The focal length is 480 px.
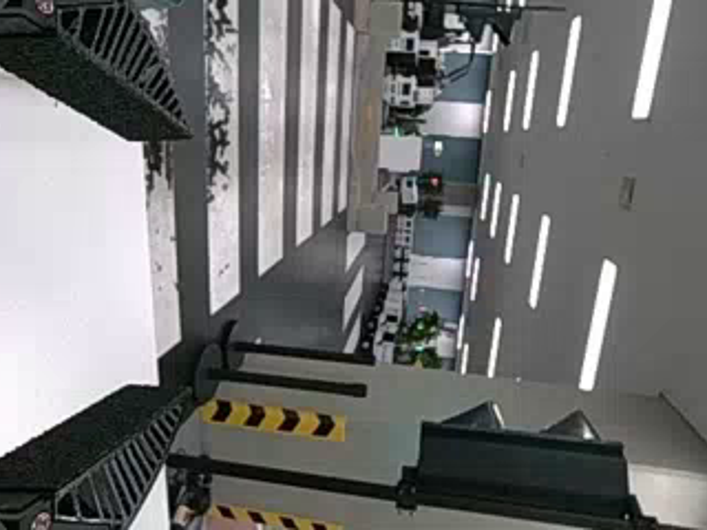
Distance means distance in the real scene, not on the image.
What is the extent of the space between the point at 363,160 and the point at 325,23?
8.704 feet

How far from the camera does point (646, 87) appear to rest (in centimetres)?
358.8

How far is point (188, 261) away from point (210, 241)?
0.783 ft

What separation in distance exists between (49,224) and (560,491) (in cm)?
175.1

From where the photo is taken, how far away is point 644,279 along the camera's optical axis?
3.365 m

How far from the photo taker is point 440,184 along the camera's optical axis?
11886 millimetres

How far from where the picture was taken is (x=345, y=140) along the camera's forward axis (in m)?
5.937

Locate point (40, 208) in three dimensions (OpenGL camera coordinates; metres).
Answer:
(-0.302, 0.055, -0.465)

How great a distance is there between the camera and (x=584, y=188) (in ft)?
15.894

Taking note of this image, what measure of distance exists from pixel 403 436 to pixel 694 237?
2.074 meters

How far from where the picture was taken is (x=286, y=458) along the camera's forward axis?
2.616 metres

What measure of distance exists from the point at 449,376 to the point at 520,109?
23.726 feet

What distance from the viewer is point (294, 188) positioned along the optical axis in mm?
3981

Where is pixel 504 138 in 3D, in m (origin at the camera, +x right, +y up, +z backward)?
(3.285, 2.762, -10.293)

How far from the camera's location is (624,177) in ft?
12.606

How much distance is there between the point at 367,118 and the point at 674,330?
17.033 feet

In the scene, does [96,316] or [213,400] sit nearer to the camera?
[96,316]

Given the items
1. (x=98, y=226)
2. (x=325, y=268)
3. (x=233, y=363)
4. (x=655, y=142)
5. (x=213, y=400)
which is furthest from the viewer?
(x=325, y=268)

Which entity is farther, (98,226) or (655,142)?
(655,142)

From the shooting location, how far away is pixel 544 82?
7081mm

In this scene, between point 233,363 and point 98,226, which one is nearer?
point 98,226

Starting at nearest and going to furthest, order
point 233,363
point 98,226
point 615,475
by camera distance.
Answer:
1. point 98,226
2. point 615,475
3. point 233,363

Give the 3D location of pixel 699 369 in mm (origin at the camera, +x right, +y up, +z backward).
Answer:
(1935, -588, -2622)
